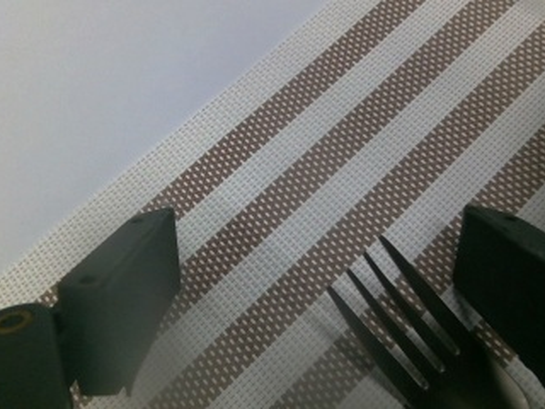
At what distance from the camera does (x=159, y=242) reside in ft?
0.27

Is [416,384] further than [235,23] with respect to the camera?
No

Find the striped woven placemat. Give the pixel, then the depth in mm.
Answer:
(332,171), 114 mm

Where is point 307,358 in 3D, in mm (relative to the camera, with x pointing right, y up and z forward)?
(9, -41, 99)

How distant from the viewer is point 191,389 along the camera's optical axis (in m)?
0.10

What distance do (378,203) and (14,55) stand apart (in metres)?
0.15

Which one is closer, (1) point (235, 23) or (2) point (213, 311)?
(2) point (213, 311)

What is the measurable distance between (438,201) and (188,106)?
87 mm

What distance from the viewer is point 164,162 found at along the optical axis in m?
0.12

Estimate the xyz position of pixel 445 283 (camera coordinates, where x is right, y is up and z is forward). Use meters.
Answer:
(0.048, -0.022, 0.101)

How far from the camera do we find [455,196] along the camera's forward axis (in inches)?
4.22

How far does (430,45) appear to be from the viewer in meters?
0.12

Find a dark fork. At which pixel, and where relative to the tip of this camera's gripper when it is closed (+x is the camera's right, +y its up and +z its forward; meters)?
(399, 334), offset (0.021, -0.028, -0.015)

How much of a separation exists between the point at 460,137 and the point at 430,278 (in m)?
0.04

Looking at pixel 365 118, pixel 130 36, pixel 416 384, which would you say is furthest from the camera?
pixel 130 36

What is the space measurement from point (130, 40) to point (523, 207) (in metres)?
0.14

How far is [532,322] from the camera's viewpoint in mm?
64

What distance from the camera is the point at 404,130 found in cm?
11.5

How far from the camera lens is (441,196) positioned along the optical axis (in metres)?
0.11
